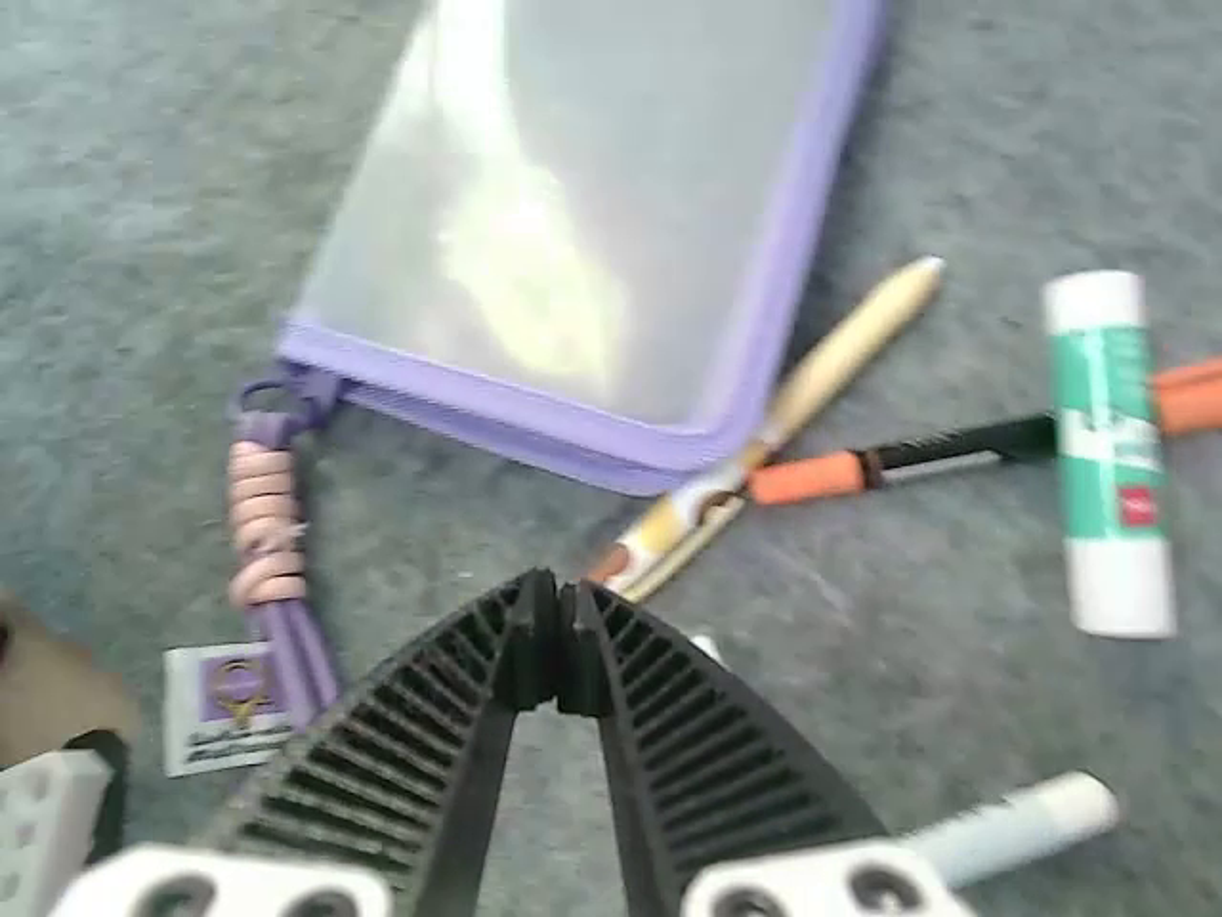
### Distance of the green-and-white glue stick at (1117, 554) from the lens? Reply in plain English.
In this image, the depth of the green-and-white glue stick at (1117, 554) is roughly 7.8 inches.

